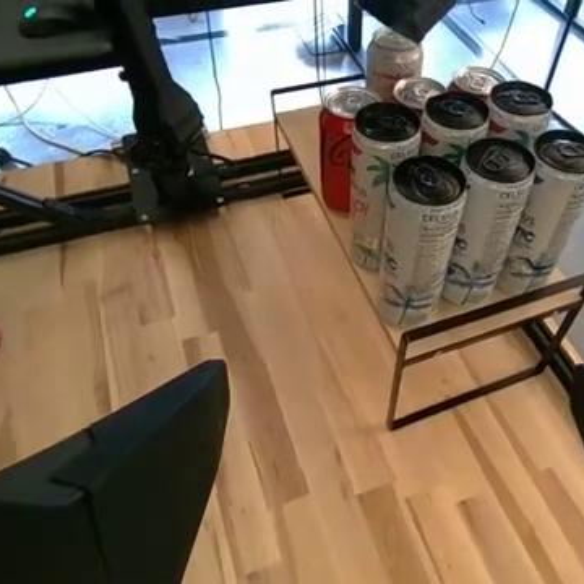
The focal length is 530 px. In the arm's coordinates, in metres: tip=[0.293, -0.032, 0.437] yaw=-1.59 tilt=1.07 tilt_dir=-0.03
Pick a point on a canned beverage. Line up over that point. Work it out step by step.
Canned beverage: at (568, 151)
Where the gripper would land: below the picture
Offset right in the picture: about 0.151 m
Offset up in the picture: about 0.297 m
Picture right, in the arm's axes = (cos(yaw), sin(yaw)) = (cos(-1.59), sin(-1.59)) = (-0.019, -1.000)
Picture up, in the arm's axes = (-sin(yaw), cos(yaw)) = (1.000, -0.019)
Move = offset right * picture right + offset up * picture up = 0.151 * (-0.019, -1.000) + 0.297 * (1.000, -0.019) = (0.294, -0.157) m
New position = tip + move = (0.293, -0.032) + (0.294, -0.157) = (0.587, -0.189) m
Length of the move = sqrt(0.294^2 + (-0.157)^2) = 0.333 m
Lined up before moving (within 0.02 m)? 0.333 >= 0.02, so no
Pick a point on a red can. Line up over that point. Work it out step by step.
Red can: at (333, 135)
Where the gripper would land: below the picture
Offset right in the picture: about -0.039 m
Offset up in the picture: about 0.389 m
Picture right, in the arm's axes = (cos(yaw), sin(yaw)) = (cos(-1.59), sin(-1.59)) = (-0.019, -1.000)
Picture up, in the arm's axes = (-sin(yaw), cos(yaw)) = (1.000, -0.019)
Move = offset right * picture right + offset up * picture up = -0.039 * (-0.019, -1.000) + 0.389 * (1.000, -0.019) = (0.390, 0.032) m
New position = tip + move = (0.293, -0.032) + (0.390, 0.032) = (0.683, 0.000) m
Length of the move = sqrt(0.390^2 + 0.032^2) = 0.391 m
Lined up before moving (within 0.02 m)? 0.391 >= 0.02, so no
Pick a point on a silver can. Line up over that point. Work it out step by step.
Silver can: at (388, 137)
Where the gripper would land: below the picture
Offset right in the picture: about 0.010 m
Offset up in the picture: about 0.309 m
Picture right, in the arm's axes = (cos(yaw), sin(yaw)) = (cos(-1.59), sin(-1.59)) = (-0.019, -1.000)
Picture up, in the arm's axes = (-sin(yaw), cos(yaw)) = (1.000, -0.019)
Move = offset right * picture right + offset up * picture up = 0.010 * (-0.019, -1.000) + 0.309 * (1.000, -0.019) = (0.309, -0.016) m
New position = tip + move = (0.293, -0.032) + (0.309, -0.016) = (0.602, -0.048) m
Length of the move = sqrt(0.309^2 + (-0.016)^2) = 0.309 m
Lined up before moving (within 0.02 m)? 0.309 >= 0.02, so no
